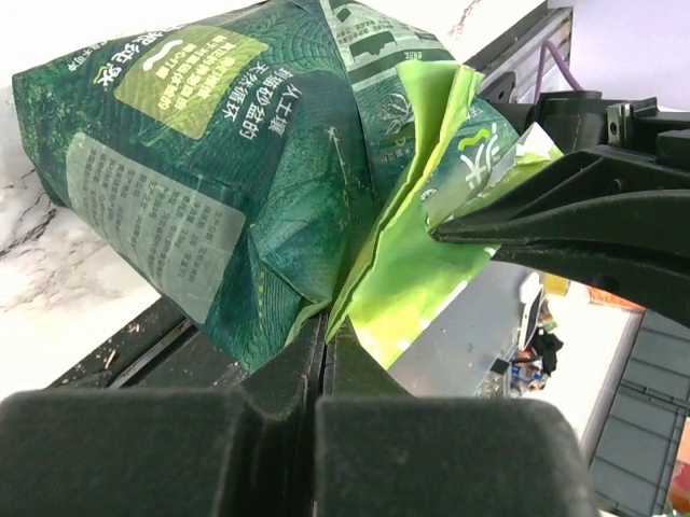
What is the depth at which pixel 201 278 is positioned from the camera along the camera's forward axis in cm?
14.1

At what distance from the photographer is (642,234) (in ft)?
0.470

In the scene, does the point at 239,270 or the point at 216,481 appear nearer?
the point at 216,481

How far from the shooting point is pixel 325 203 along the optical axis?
0.463 feet

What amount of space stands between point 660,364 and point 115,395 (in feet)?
8.481

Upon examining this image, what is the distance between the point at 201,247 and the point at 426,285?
0.287ft

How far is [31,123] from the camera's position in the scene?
0.159 meters

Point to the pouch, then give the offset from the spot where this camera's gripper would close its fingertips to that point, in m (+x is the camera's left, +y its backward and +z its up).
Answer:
(216, 162), offset (0.036, 0.012, 0.052)

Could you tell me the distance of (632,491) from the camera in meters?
1.769

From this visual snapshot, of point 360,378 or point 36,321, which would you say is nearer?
point 360,378

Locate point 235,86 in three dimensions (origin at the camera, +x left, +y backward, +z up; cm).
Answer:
(3.8, -14.4, 6.1)

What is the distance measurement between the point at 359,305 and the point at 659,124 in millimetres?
146

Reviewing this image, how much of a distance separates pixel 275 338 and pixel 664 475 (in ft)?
7.500

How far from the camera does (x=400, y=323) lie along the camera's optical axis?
0.521ft

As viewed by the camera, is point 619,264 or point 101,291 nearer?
point 619,264

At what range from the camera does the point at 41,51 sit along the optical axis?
0.174 m

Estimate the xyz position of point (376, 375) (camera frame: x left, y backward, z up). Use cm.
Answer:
(-0.6, -8.7, -2.3)

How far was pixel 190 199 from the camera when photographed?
0.137m
